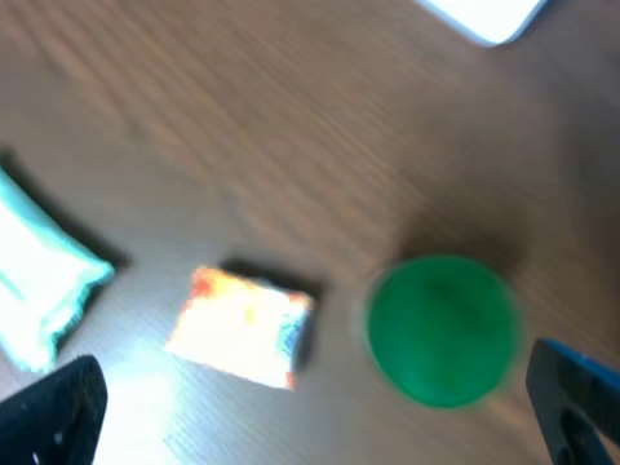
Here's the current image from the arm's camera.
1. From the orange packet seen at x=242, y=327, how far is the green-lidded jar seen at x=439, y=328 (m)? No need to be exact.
0.11
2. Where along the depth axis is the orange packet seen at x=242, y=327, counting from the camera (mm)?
239
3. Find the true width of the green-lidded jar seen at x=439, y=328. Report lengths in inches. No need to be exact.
3
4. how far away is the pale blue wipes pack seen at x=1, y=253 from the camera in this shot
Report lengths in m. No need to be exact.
0.26
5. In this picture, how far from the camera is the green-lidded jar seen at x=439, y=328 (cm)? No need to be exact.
18
